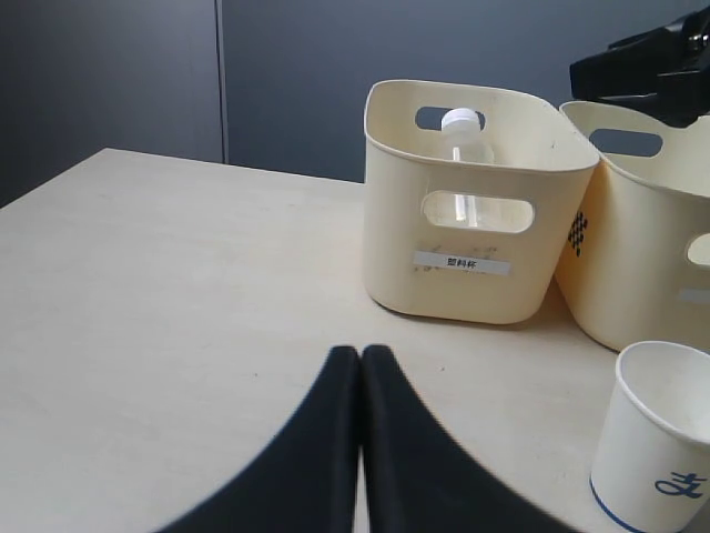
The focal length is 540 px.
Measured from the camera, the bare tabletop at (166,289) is 49 centimetres away.
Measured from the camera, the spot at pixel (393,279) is 47 centimetres away.
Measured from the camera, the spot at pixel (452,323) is 48 centimetres away.
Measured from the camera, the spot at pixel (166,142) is 108 centimetres away.
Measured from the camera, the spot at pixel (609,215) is 44 centimetres away.
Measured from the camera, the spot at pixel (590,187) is 46 centimetres away.
